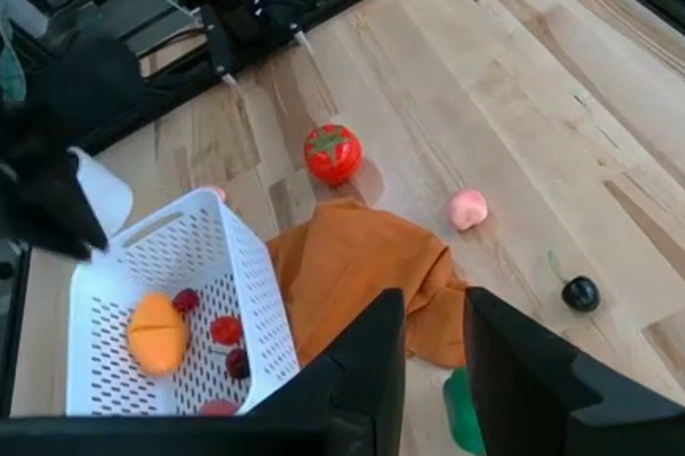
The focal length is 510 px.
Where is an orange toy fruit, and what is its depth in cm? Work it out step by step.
Position in the image: (158, 330)
Endpoints: (138, 306), (175, 368)
Size in the image = √((175 - 138)² + (368 - 306)²) = 72 px
True size ≈ 6.1 cm
Depth = focal length · true size / size in the image = 510 · 6.1 / 72 = 43.2 cm
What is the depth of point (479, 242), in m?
0.412
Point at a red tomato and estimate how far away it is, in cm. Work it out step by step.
Position in the image: (334, 154)
Endpoints: (311, 132), (352, 173)
Size in the image = √((352 - 311)² + (173 - 132)²) = 58 px
True size ≈ 5.4 cm
Depth = focal length · true size / size in the image = 510 · 5.4 / 58 = 47.5 cm
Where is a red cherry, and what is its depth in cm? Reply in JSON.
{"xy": [225, 329], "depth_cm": 41.8}
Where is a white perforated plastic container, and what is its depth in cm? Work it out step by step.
Position in the image: (189, 249)
Endpoints: (70, 301), (281, 301)
Size in the image = 281 - 70 = 211 px
True size ≈ 17.0 cm
Depth = focal length · true size / size in the image = 510 · 17.0 / 211 = 41.1 cm
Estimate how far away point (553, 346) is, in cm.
7.6
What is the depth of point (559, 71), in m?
0.476
